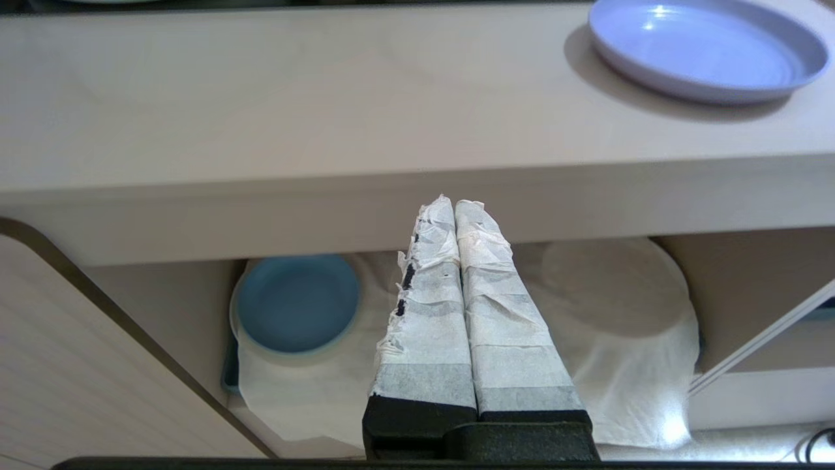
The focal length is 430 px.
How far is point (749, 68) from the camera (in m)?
0.383
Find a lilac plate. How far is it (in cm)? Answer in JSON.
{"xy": [714, 51], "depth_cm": 40.9}
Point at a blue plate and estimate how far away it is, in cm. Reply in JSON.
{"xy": [300, 289], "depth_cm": 71.0}
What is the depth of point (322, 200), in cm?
30.9
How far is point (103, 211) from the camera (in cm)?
30.8
